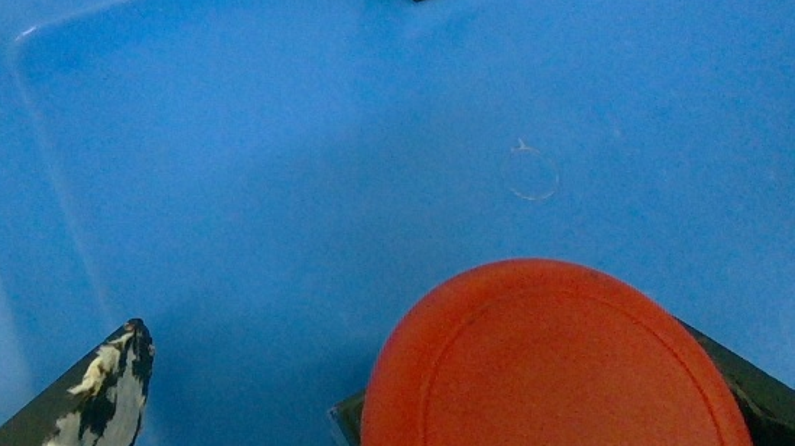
Prompt: How far off are the gripper fingertips from the red cap at 564,409?
Response: 4.1 centimeters.

